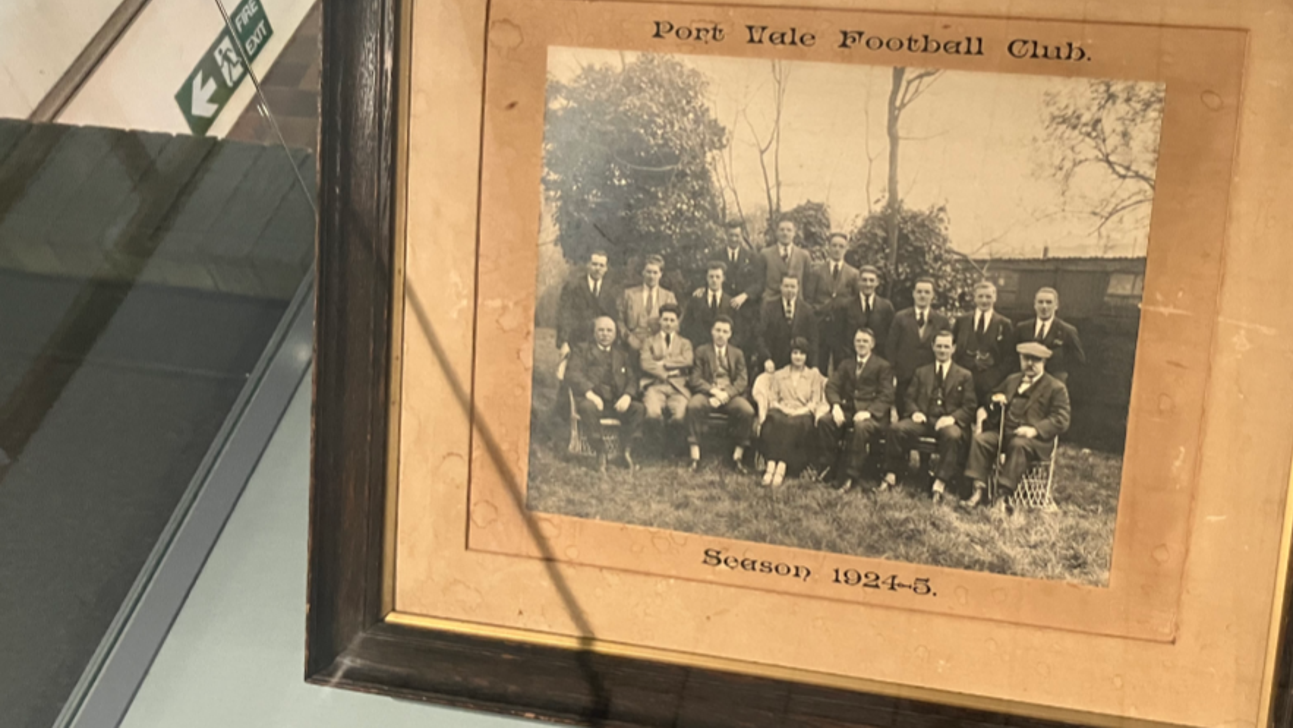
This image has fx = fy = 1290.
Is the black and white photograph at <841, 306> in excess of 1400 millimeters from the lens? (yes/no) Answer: No.
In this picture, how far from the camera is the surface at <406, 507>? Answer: 644 millimeters.
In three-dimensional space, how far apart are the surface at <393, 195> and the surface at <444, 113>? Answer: 48 millimeters.
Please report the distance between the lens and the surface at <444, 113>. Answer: 618 millimeters.
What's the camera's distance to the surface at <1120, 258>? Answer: 574 millimeters.
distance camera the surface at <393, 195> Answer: 626 millimeters.
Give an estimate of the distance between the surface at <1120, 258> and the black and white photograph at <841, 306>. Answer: 127 millimeters.
